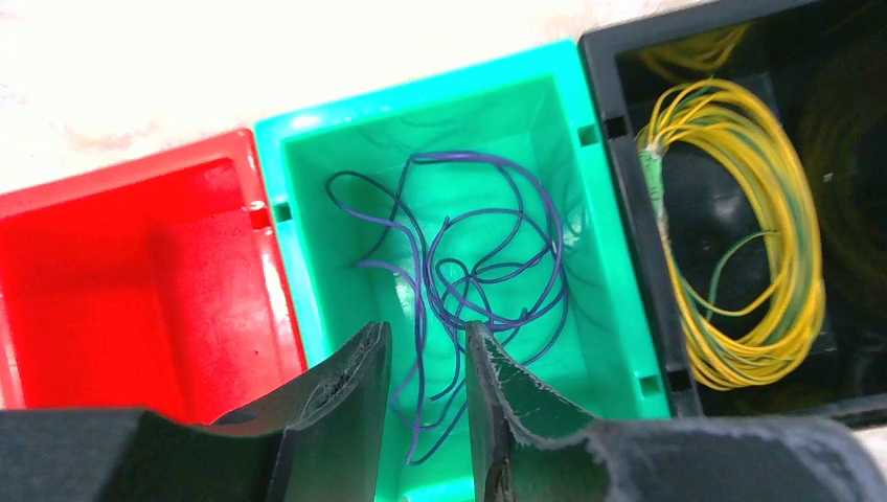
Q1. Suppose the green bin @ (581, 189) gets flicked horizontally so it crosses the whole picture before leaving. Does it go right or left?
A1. Left

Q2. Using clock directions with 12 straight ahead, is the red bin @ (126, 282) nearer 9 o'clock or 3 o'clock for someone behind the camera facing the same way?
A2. 9 o'clock

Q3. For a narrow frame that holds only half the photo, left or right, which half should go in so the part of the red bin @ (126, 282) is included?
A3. Left

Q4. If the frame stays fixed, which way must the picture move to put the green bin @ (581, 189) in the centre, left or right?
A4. Left

